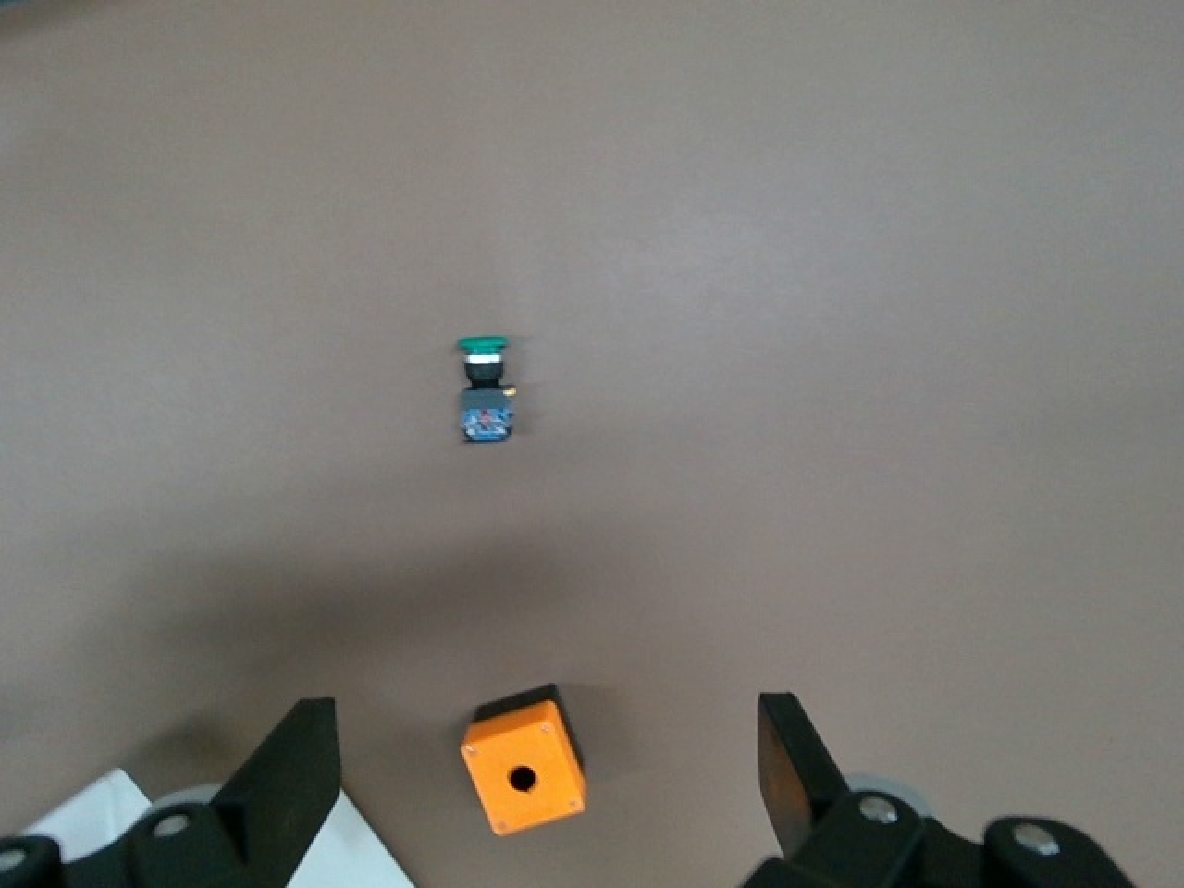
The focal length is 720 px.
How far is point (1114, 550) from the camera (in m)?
0.568
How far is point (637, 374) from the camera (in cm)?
55.7
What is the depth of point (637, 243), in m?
0.542
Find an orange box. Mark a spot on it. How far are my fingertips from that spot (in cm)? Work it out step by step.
Where the fingertips would meet: at (549, 707), depth: about 16.4 cm
Orange box: at (520, 750), depth: about 53.8 cm
Ahead = object depth - fingertip depth = 53.8 - 16.4 = 37.4 cm
Right of the fingertips: about -4.6 cm
Down from the fingertips: about 16.9 cm
Straight-line distance = sqrt(ahead^2 + right^2 + down^2) = sqrt(37.4^2 + (-4.6)^2 + 16.9^2) = 41.3 cm
